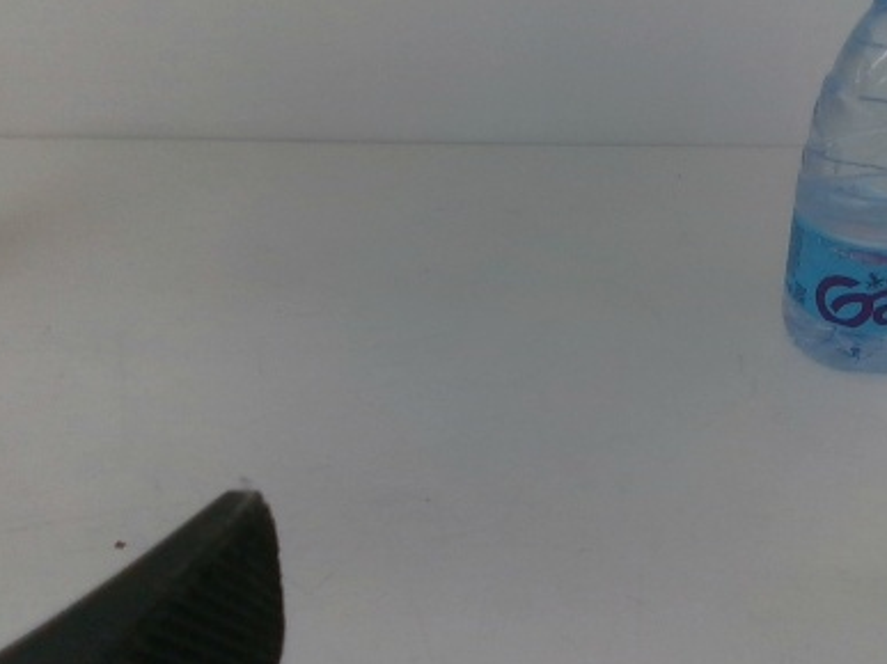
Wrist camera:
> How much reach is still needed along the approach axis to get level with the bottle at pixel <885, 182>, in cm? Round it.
28 cm
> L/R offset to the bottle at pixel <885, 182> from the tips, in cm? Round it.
12 cm to the right
